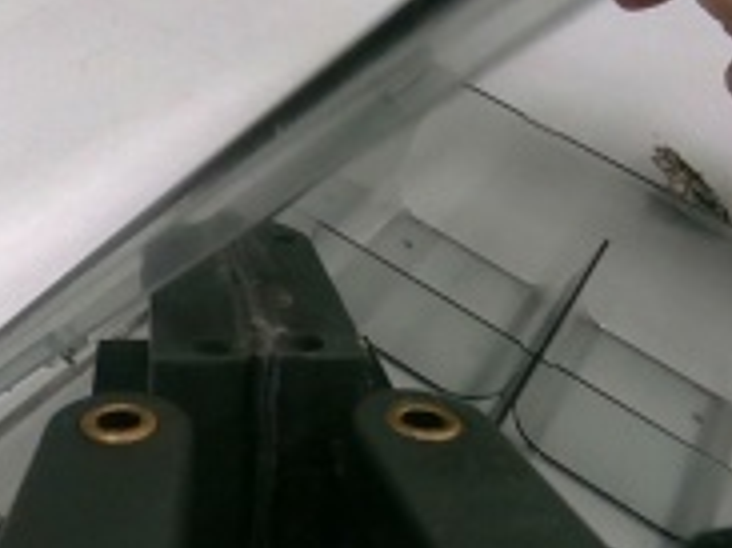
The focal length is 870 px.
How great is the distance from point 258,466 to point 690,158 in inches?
12.94

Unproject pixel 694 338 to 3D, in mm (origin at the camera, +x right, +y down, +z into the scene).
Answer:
(87, 18, 262)

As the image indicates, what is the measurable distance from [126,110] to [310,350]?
203mm

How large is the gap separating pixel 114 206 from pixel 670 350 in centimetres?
16.1

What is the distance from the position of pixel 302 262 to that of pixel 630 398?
0.17 metres

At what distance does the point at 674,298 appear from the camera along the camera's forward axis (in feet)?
0.84

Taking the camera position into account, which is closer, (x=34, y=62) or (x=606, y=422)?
(x=606, y=422)

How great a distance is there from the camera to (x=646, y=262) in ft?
0.84

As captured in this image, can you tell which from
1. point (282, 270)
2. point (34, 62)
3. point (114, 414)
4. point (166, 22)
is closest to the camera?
point (114, 414)

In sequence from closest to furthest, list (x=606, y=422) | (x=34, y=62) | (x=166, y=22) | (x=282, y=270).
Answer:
(x=282, y=270), (x=606, y=422), (x=34, y=62), (x=166, y=22)

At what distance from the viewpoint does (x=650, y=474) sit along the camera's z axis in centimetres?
23.1

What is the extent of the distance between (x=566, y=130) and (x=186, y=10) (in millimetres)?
151

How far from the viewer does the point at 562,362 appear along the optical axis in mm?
251

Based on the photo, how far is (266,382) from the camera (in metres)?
0.08

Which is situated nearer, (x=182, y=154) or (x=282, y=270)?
(x=282, y=270)

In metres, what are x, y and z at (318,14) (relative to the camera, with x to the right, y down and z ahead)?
(-0.021, -0.105, 0.364)

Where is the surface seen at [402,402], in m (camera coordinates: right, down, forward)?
(0.003, 0.012, 0.082)

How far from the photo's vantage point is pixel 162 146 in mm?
261

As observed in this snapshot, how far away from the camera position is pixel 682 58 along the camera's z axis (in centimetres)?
45.9

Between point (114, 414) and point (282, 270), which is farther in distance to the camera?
point (282, 270)

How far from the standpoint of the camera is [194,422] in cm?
8.2

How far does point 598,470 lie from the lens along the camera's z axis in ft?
0.74

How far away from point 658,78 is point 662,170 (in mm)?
85
